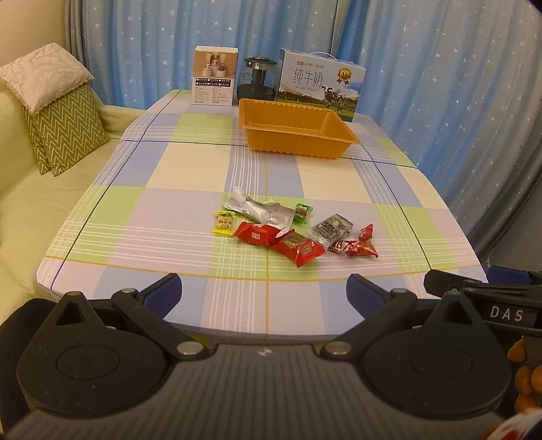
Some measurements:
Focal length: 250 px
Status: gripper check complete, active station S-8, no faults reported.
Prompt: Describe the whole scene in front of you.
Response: A table covered with a pastel checked cloth stands in front of blue curtains, with small red, yellow, green and grey packets scattered near its middle. Toward the far side are an empty orange tray, two boxes and a dark container. A pale sofa with cushions is on the left, and black gripper parts fill the bottom of the view.

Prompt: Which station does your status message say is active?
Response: S-8

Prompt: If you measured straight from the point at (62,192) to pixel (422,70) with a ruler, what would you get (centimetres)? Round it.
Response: 158cm.

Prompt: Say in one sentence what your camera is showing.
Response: A table with a checked cloth holds a group of small packets, with an orange tray and some boxes near the far edge.

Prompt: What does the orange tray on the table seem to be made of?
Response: Plastic, by the look of it

